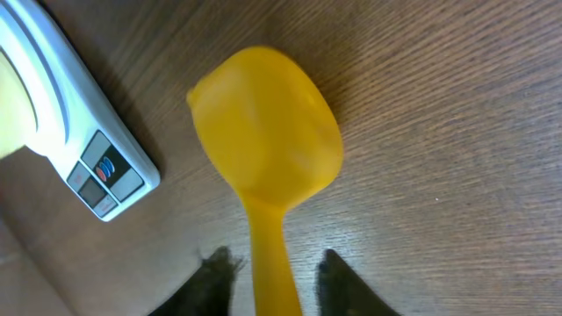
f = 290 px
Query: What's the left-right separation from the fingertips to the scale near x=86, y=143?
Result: I'd say 16.6 cm to the left.
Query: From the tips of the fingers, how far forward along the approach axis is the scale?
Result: Around 15.3 cm forward.
